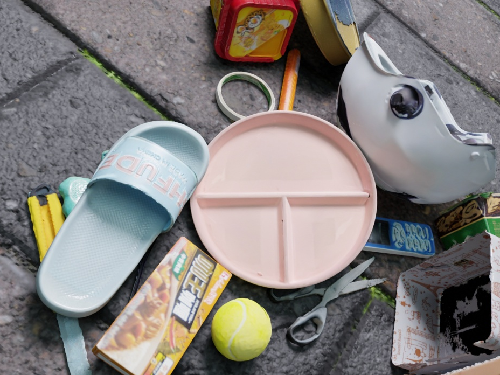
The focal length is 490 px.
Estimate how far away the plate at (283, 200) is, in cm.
61.6
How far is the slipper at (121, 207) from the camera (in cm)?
52.2
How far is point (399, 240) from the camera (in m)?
0.680
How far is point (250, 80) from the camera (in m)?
0.706
